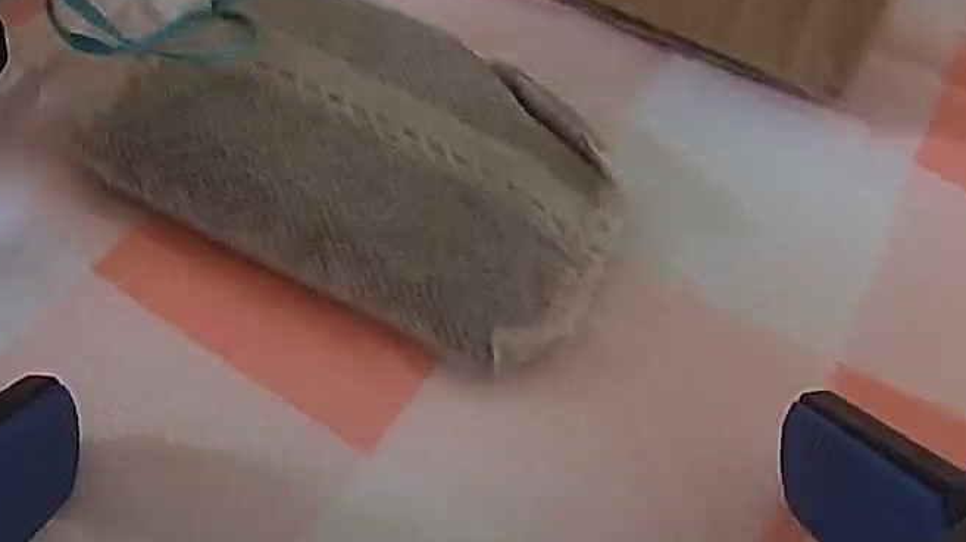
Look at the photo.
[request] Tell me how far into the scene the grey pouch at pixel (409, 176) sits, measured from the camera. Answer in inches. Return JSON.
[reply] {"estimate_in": 7.1}
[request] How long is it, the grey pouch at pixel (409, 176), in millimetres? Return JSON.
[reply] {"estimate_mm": 85}
